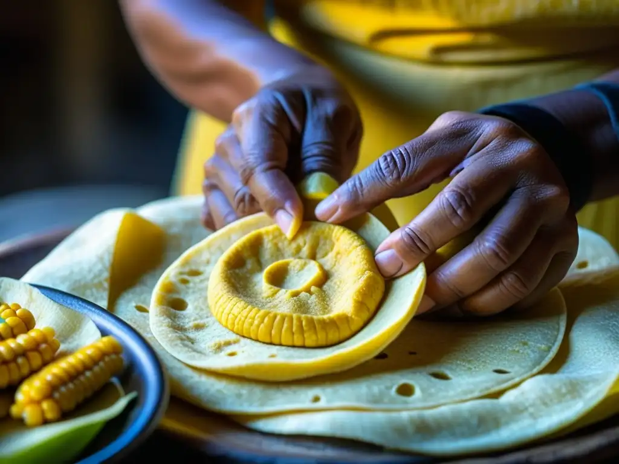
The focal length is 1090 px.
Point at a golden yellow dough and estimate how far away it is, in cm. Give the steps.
Pixel: (297, 286)
Endpoints: (208, 292), (384, 280)
Apparent span = sqrt((384 - 208)**2 + (292 - 280)**2) = 176 px
Actual span ~ 9.8 cm
Distance from the camera = focal length * actual span / apparent span = 1090 * 9.8 / 176 = 60.7 cm
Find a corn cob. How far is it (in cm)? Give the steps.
Pixel: (68, 382)
Endpoints: (13, 417), (122, 348)
Apparent span = sqrt((122 - 13)**2 + (417 - 348)**2) = 129 px
Actual span ~ 6.1 cm
Distance from the camera = focal length * actual span / apparent span = 1090 * 6.1 / 129 = 51.5 cm
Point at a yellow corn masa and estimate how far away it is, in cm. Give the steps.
Pixel: (272, 357)
Endpoints: (149, 313), (424, 287)
Apparent span = sqrt((424 - 149)**2 + (313 - 287)**2) = 276 px
Actual span ~ 15.3 cm
Distance from the camera = focal length * actual span / apparent span = 1090 * 15.3 / 276 = 60.4 cm
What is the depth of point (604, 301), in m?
0.66
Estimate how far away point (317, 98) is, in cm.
71.0
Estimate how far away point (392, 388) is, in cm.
56.5
